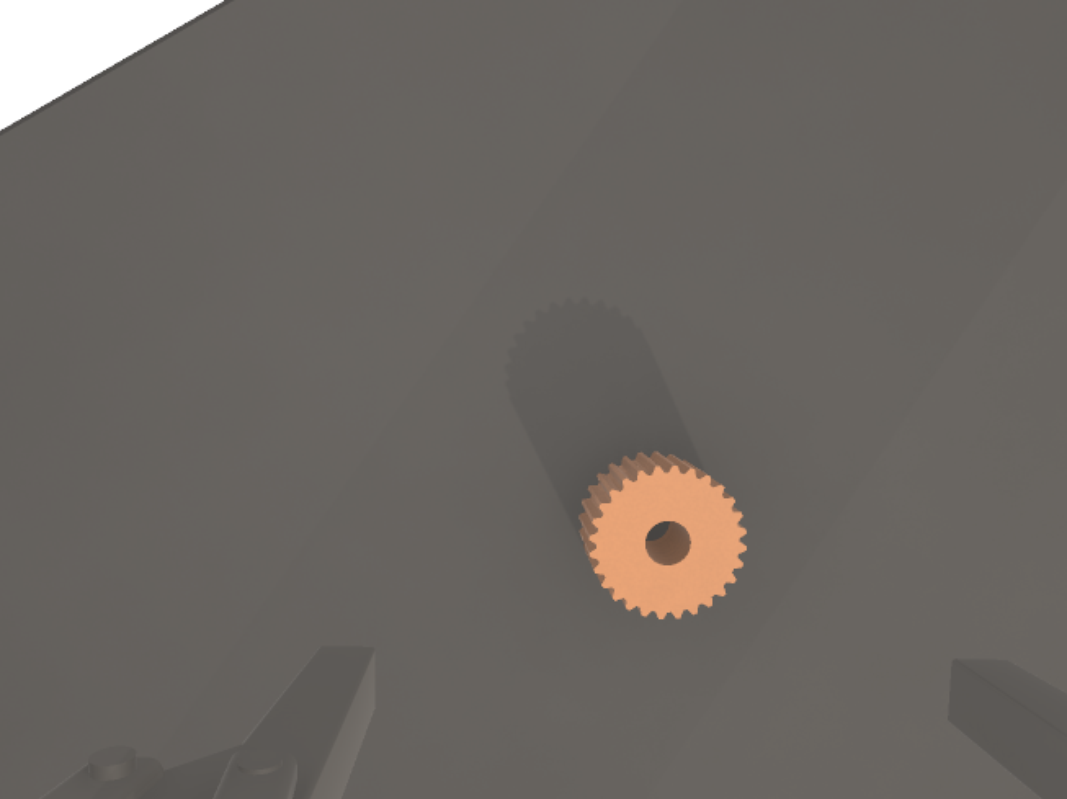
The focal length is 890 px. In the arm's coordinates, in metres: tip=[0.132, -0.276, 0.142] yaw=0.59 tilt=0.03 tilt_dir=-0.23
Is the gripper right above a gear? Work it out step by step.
Gear: at (674, 556)
Going straight down, the gripper lands at: (604, 569)
Error right in the picture: about 0.016 m
Error up in the picture: about 0.001 m
Picture right, in the arm's axes = (cos(yaw), sin(yaw)) = (cos(0.59), sin(0.59)) = (0.831, 0.556)
Picture up, in the arm's axes = (-sin(yaw), cos(yaw)) = (-0.556, 0.831)
Move = error right * picture right + error up * picture up = 0.016 * (0.831, 0.556) + 0.001 * (-0.556, 0.831) = (0.013, 0.010) m
New position = tip + move = (0.132, -0.276) + (0.013, 0.010) = (0.145, -0.266) m
Distance to move = sqrt(0.013^2 + 0.010^2) = 0.016 m
Lined up (within 0.02 m)? 0.016 < 0.02, so yes
